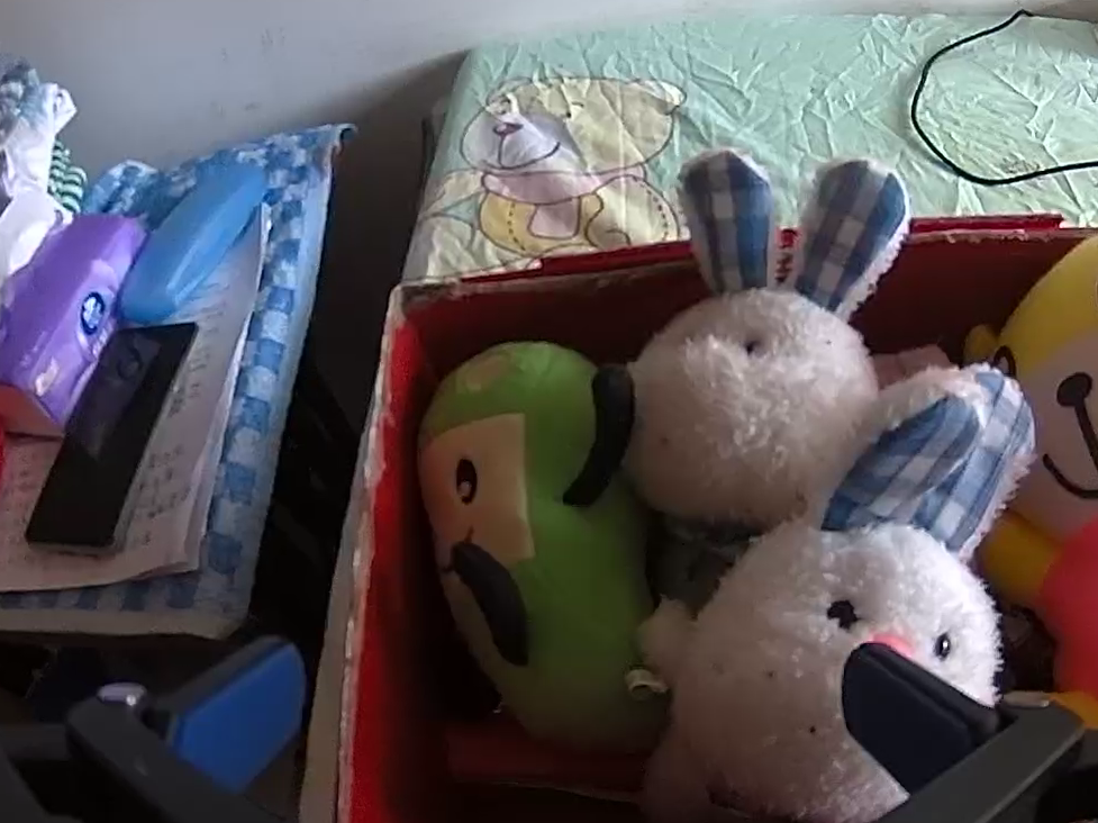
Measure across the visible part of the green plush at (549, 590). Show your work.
Real size ≈ 12.2 cm
Edges: (508, 344), (576, 748)
Apparent size = √((576 - 508)² + (748 - 344)²) = 410 px
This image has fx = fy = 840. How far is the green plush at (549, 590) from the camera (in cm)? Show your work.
Depth = focal length · real size / apparent size = 840 · 12.2 / 410 = 25.0 cm
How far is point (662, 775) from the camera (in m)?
0.22
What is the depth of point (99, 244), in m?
0.48
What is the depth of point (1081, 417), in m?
0.21
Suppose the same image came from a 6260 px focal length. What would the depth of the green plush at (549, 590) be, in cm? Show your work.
Depth = focal length · real size / apparent size = 6260 · 12.2 / 410 = 186.3 cm
